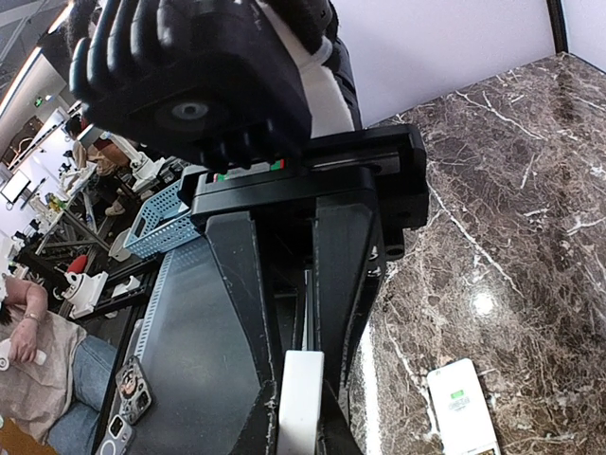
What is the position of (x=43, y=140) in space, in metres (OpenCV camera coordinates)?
(-3.033, -1.059, 3.014)

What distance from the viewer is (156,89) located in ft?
0.156

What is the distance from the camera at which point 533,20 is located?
0.549m

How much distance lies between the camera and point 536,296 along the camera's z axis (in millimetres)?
313

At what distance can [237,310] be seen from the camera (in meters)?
0.108

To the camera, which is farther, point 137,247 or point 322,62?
point 137,247

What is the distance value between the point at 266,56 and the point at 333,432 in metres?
0.079

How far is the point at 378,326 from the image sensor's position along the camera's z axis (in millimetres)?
412

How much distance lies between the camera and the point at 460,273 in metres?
0.394

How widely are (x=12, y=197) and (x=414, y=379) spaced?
147.83 inches

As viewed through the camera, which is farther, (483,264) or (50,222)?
(50,222)

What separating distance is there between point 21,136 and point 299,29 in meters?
4.993

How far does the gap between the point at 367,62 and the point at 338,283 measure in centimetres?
71.5

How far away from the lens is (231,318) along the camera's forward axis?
1.852ft

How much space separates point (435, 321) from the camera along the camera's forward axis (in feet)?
1.219

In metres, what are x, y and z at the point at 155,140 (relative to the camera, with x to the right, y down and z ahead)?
(-0.031, -0.020, 0.066)

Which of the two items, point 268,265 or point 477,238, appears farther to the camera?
point 477,238

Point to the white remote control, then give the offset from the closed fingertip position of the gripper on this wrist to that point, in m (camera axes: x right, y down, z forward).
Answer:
(462, 409), offset (0.175, 0.137, 0.177)
